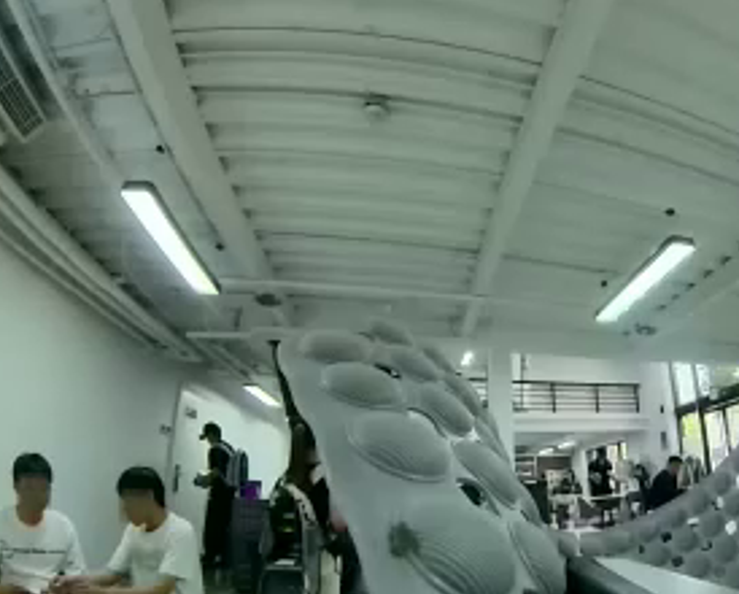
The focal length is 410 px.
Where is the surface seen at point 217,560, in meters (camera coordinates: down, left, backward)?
(2.564, 1.779, -4.002)

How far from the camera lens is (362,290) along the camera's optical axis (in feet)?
10.044

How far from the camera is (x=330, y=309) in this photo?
3834 mm

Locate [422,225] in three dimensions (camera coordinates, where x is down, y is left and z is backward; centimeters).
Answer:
(-45.3, -31.4, -263.2)

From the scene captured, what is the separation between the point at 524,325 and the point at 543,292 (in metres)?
0.596

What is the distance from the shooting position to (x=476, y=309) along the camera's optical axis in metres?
3.213

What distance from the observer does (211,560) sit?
3.999 meters

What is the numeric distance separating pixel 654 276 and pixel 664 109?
110.5 centimetres

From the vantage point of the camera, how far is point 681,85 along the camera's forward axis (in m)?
1.302

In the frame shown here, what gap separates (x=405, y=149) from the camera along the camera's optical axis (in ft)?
6.802

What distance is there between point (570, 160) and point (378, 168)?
3.261 feet

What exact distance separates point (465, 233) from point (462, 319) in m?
1.286

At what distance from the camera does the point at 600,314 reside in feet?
8.818

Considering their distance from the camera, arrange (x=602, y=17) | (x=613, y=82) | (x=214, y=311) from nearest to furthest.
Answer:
(x=602, y=17) → (x=613, y=82) → (x=214, y=311)

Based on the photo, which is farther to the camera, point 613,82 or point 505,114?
point 505,114

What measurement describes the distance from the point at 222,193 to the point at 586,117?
6.353ft

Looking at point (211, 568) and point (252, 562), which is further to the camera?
point (211, 568)

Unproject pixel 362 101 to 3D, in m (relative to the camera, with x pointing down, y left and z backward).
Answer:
(-0.864, 0.073, -1.861)

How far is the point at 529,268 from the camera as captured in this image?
2.877 m

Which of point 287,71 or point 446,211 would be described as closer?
point 287,71

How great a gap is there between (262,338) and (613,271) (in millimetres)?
3081

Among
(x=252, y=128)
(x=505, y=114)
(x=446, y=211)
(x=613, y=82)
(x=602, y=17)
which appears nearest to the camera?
(x=602, y=17)

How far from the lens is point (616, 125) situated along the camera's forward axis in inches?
63.05
